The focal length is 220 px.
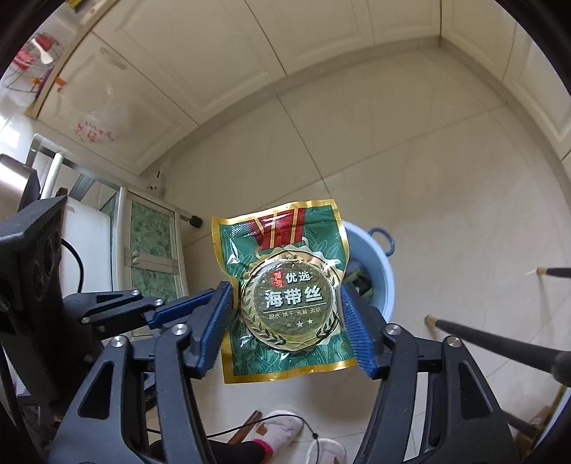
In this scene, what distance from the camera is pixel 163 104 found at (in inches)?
25.82

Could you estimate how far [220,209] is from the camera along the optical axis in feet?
2.50

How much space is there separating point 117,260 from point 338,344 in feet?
1.81

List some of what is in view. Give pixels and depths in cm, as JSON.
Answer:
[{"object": "green-and-gold foil pouch", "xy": [286, 286], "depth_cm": 12.2}]

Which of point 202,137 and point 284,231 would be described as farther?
point 202,137

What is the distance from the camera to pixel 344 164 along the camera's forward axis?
650 millimetres

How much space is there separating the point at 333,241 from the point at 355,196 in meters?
0.52

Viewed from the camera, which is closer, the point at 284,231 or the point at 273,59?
the point at 284,231

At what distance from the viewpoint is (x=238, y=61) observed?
61.1 centimetres

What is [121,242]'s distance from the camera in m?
0.46

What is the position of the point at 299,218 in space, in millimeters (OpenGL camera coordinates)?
(11, 8, -137)

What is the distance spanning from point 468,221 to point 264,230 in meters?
0.64

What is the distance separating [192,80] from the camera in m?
0.62

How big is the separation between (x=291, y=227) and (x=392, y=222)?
20.46 inches

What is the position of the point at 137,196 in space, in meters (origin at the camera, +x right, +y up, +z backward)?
(-0.427, 0.098, -0.538)

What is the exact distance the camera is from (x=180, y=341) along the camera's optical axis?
68 mm

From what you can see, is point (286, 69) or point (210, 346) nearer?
point (210, 346)

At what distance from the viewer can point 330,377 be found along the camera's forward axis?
1.631 ft
